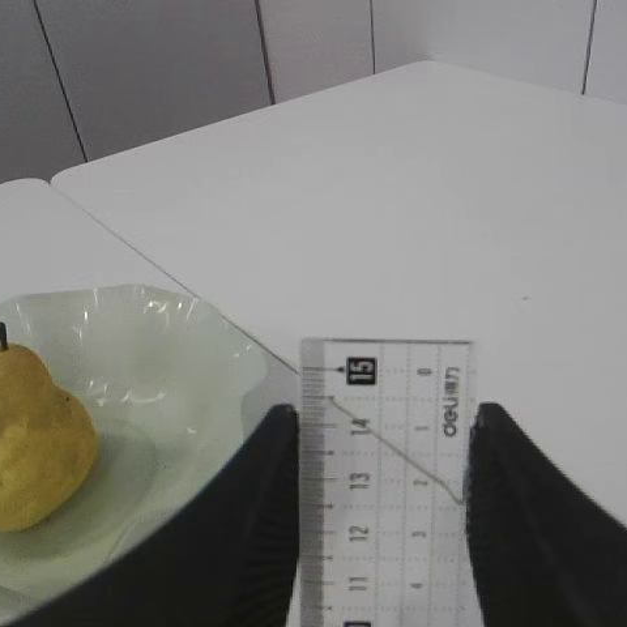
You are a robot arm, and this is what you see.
Up-down offset from the TCP line to the ruler located at x=385, y=485, per the wrist camera? I need it in centimeters.
Nudge it 0.8 cm down.
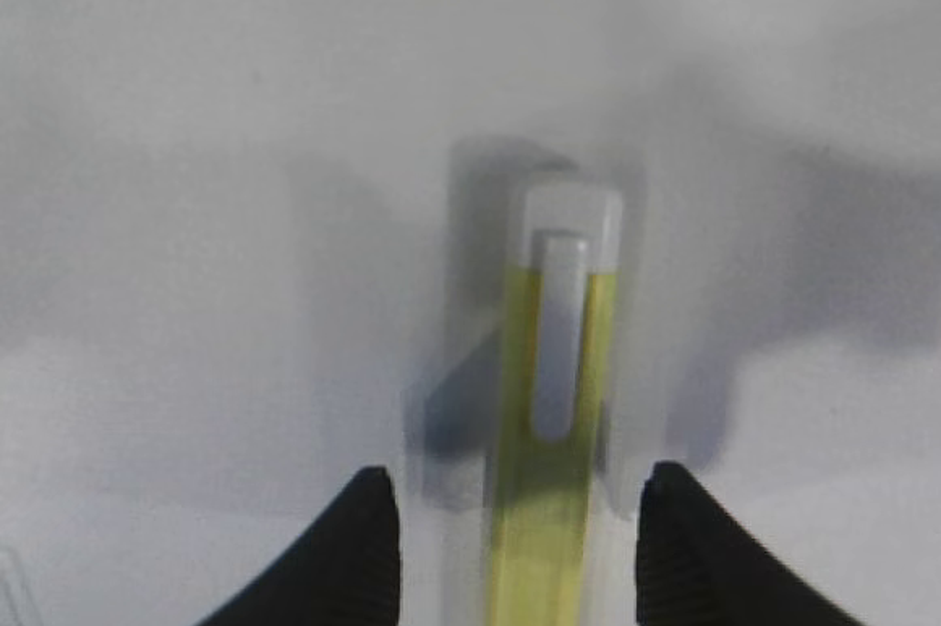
Up-down offset from the TCP line to the yellow knife located at x=543, y=516, per the wrist camera? I need it in centimeters.
Nudge it 0.6 cm down.
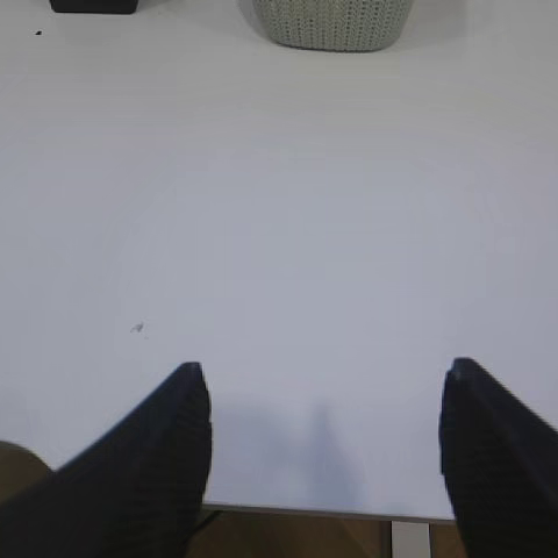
Up-down offset from the TCP line to the sage-green basket located at x=331, y=23, per the wrist camera? I need it in centimeters.
Nudge it 5.3 cm up.
